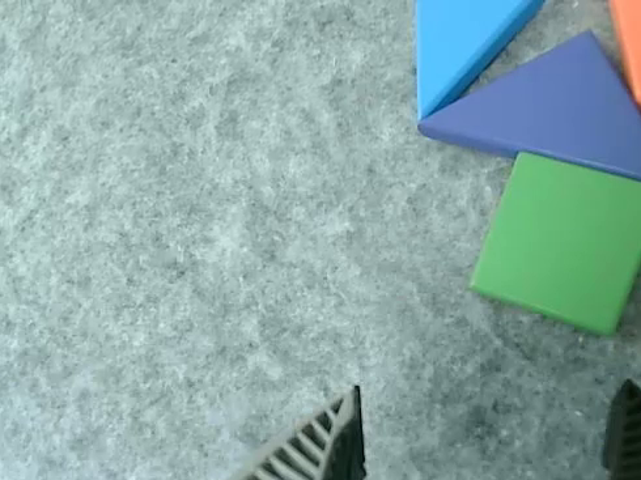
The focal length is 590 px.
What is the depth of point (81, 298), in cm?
16.4
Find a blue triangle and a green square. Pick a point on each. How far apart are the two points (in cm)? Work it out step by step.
Blue triangle: pixel (564, 107), depth ≈ 12.6 cm
Green square: pixel (569, 234), depth ≈ 12.3 cm
Difference in the image plane ≈ 2.7 cm
Depth difference = 12.6 − 12.3 = 0.3 cm
Straight-line distance = √(difference in the image plane² + depth difference²) = √(2.7² + 0.3²) = 2.7 cm
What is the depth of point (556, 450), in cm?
12.8
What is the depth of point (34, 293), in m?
0.167
